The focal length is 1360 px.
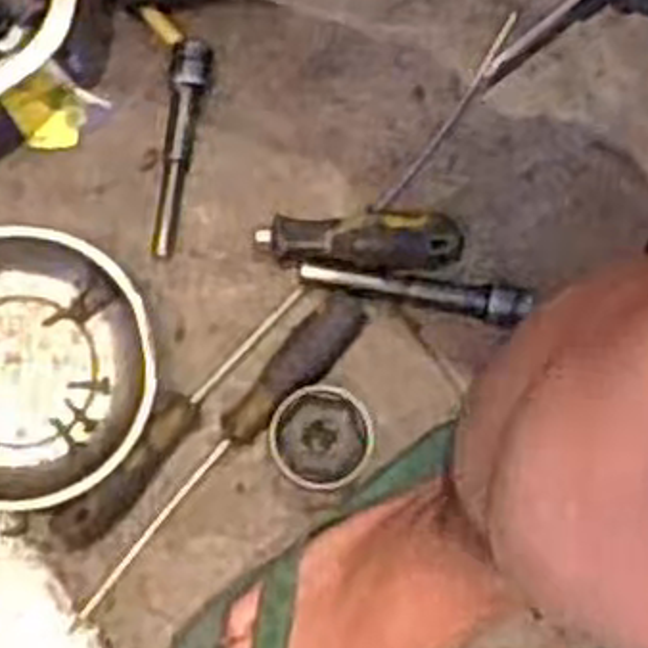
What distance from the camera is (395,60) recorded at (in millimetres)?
786

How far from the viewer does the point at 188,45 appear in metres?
0.760

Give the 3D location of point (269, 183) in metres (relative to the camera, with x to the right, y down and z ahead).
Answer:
(-0.031, -0.080, 0.770)

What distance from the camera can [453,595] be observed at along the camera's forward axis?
0.642m

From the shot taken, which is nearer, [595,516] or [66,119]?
[595,516]

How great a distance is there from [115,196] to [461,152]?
0.197m

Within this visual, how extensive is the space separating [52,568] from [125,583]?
4.3 cm

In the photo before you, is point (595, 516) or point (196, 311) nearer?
point (595, 516)

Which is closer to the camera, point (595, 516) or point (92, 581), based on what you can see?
point (595, 516)

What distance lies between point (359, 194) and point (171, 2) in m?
0.152

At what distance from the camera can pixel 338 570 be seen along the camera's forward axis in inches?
27.00

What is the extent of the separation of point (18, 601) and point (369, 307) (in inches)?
9.85

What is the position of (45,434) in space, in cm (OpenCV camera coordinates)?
(-14.9, 5.9, 72.4)

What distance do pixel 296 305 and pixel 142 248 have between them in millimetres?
92

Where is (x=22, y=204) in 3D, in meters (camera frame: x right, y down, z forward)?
(-0.169, -0.067, 0.755)

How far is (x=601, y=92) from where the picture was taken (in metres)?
0.788

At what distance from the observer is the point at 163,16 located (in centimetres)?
76.3

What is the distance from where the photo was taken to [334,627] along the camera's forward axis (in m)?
0.662

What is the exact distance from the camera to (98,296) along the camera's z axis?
0.731m

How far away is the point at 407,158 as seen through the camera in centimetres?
77.5

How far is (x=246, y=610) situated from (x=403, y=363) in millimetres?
163
